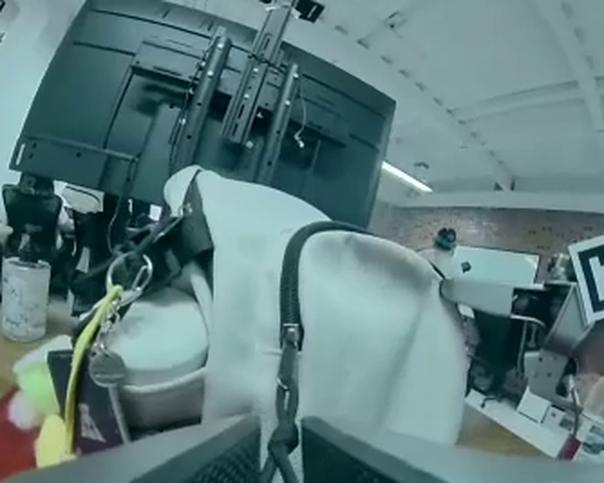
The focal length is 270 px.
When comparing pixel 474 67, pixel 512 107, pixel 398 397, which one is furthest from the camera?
pixel 512 107

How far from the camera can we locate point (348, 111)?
991mm

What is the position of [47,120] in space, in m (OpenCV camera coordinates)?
(-0.748, -0.398, 0.610)

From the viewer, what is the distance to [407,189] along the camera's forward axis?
4994mm

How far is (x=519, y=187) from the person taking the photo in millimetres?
3833

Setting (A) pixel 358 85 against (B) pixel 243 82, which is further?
(A) pixel 358 85

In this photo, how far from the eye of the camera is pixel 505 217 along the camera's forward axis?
388.5 centimetres

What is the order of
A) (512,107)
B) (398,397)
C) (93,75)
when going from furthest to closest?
(512,107) → (93,75) → (398,397)

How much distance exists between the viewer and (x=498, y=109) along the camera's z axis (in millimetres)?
2602

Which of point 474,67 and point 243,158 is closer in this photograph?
point 243,158

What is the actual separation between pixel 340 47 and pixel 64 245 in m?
3.102

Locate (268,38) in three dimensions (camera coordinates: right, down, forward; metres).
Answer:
(-0.092, -0.631, 0.760)

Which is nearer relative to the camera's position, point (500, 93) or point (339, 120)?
point (339, 120)

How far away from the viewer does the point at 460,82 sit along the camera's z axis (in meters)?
2.461

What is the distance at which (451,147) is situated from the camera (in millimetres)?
3749

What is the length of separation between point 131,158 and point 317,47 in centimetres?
242.6

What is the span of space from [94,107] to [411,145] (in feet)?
14.099

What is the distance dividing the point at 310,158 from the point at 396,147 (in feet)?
12.981

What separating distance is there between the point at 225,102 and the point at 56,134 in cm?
51.6

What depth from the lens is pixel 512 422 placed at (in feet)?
7.386

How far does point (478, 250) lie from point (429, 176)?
1.678m

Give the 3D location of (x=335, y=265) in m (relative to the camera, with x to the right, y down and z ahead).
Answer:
(0.023, 0.016, 0.187)

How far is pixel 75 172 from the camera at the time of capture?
631 millimetres
